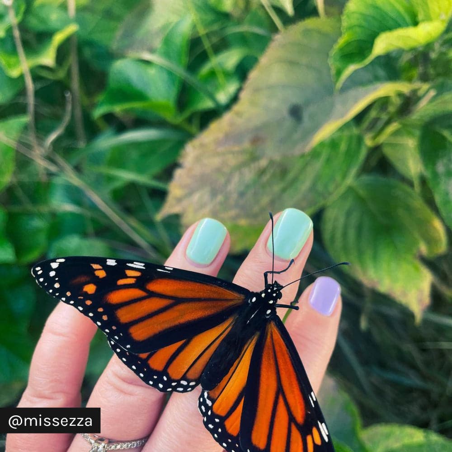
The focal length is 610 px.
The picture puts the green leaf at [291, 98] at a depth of 15.9 centimetres.
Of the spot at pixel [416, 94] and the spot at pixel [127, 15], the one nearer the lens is the spot at pixel [416, 94].
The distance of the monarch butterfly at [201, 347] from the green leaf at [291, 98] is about 6.9 centimetres.
